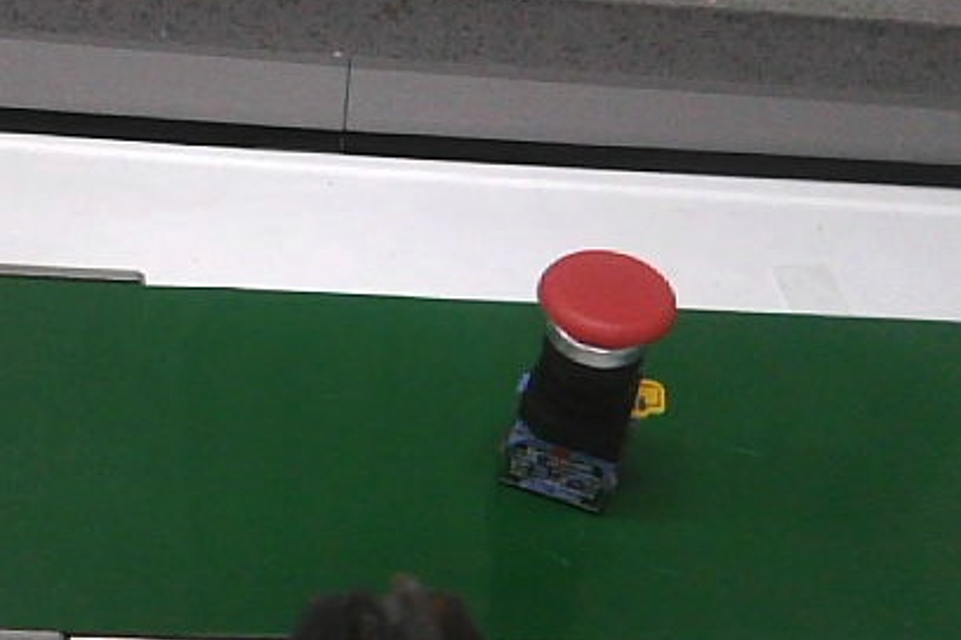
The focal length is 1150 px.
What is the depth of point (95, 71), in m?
0.58
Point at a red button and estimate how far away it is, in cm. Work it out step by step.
Pixel: (608, 302)
Opposite edges: (540, 283), (674, 317)
Size in pixels = sqrt((674 - 540)**2 + (317 - 283)**2) = 138 px
True size ~ 3.8 cm
Depth = focal length * true size / size in pixels = 1150 * 3.8 / 138 = 31.7 cm
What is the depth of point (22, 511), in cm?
34.2
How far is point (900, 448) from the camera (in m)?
0.39
